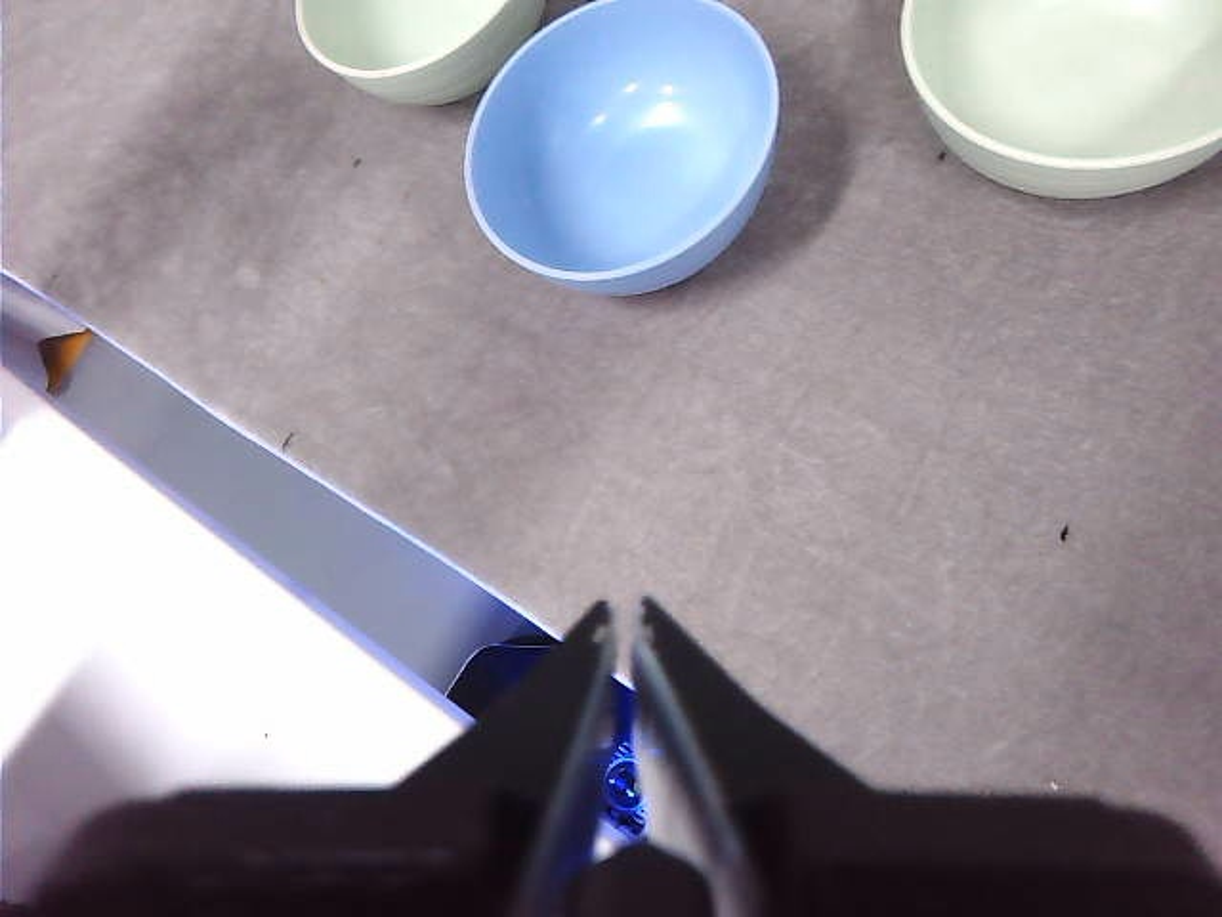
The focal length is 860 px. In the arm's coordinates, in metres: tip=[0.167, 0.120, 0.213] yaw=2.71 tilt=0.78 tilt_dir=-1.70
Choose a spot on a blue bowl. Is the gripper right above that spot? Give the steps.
Blue bowl: at (621, 142)
Where the gripper would land: (776, 721)
Error right in the picture: about -0.059 m
Error up in the picture: about 0.267 m
Picture right, in the arm's axes = (cos(yaw), sin(yaw)) = (cos(2.71), sin(2.71)) = (-0.908, 0.418)
Picture up, in the arm's axes = (-sin(yaw), cos(yaw)) = (-0.418, -0.908)
Move = error right * picture right + error up * picture up = -0.059 * (-0.908, 0.418) + 0.267 * (-0.418, -0.908) = (-0.058, -0.267) m
Goal = tip + move = (0.167, 0.120) + (-0.058, -0.267) = (0.109, -0.147) m
Length of the move = sqrt((-0.058)^2 + (-0.267)^2) = 0.273 m
Lined up (within 0.02 m)? 0.273 >= 0.02, so no
